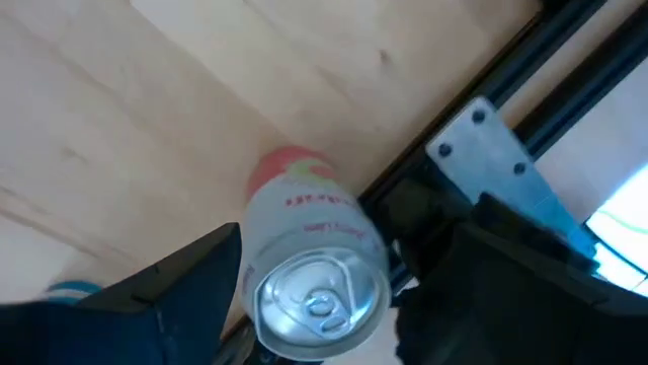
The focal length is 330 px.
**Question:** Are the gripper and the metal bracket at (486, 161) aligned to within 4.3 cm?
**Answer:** No.

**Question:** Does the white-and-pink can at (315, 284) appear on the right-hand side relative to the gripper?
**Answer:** No.

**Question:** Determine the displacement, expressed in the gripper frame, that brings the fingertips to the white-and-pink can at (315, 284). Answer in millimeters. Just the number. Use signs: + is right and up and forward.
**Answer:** (-14, -37, 24)

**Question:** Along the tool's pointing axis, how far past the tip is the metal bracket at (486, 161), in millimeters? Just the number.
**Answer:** 115

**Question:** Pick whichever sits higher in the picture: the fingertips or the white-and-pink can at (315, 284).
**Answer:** The fingertips.

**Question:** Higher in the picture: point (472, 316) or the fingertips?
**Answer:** The fingertips.

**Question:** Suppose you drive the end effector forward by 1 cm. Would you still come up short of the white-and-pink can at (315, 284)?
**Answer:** Yes.

